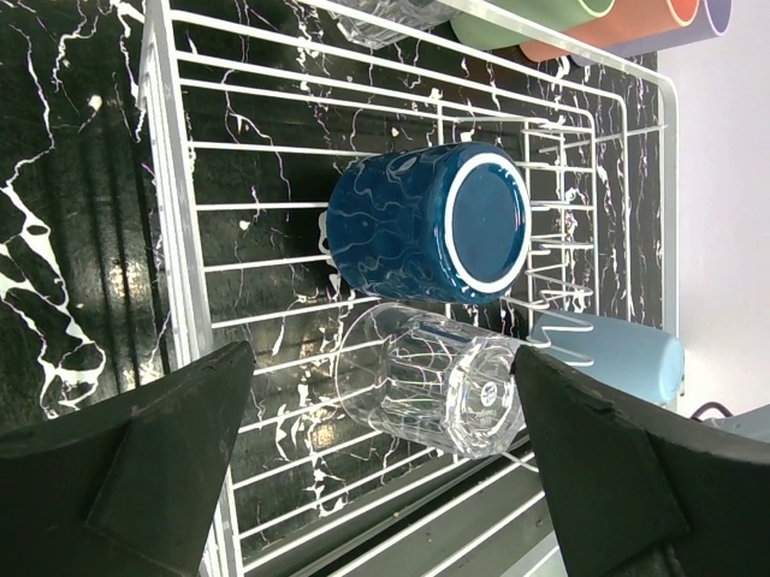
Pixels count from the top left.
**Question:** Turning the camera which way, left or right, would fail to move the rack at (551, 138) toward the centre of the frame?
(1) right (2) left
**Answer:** (2) left

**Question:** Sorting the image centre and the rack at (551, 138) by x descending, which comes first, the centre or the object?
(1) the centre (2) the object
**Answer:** (2) the object

